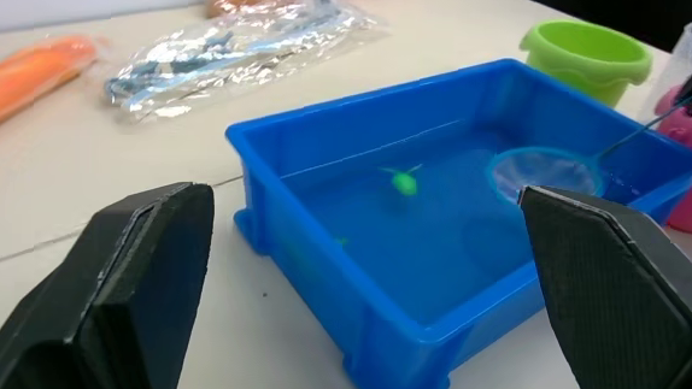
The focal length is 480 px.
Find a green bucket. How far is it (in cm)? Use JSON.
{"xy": [592, 68], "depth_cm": 41.6}
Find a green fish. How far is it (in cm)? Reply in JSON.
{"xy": [403, 181], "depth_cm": 37.6}
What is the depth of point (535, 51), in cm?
44.5
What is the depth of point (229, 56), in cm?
51.9
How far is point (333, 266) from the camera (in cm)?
23.4
